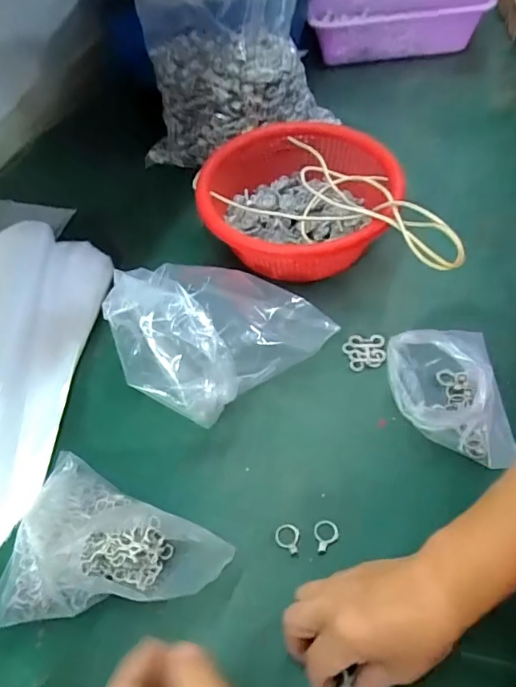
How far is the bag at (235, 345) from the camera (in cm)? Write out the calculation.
Edge pixels: (110, 329), (338, 329)
True size ≈ 22.2 cm
Size in pixels = 338 - 110 = 228 px
Focal length ≈ 510 px
Depth = focal length * true size / size in pixels = 510 * 22.2 / 228 = 49.7 cm
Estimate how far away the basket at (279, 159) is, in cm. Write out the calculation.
Edge pixels: (194, 196), (405, 196)
True size ≈ 24.7 cm
Size in pixels = 405 - 194 = 211 px
Depth = focal length * true size / size in pixels = 510 * 24.7 / 211 = 59.7 cm
